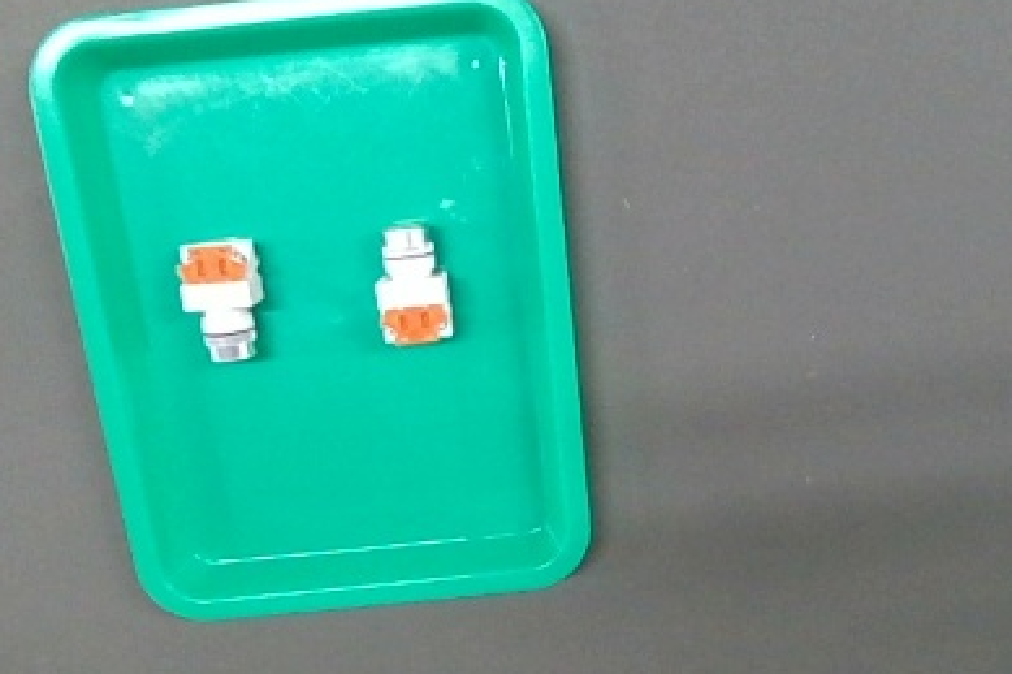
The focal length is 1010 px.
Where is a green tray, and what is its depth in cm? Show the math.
Pixel: (344, 469)
Edges: (282, 0), (341, 604)
Apparent span = sqrt((341 - 282)^2 + (604 - 0)^2) = 607 px
True span: about 32.9 cm
Depth = focal length * true span / apparent span = 1010 * 32.9 / 607 = 54.7 cm
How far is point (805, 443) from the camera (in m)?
0.60
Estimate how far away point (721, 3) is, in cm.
52.9
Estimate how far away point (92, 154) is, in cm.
53.1
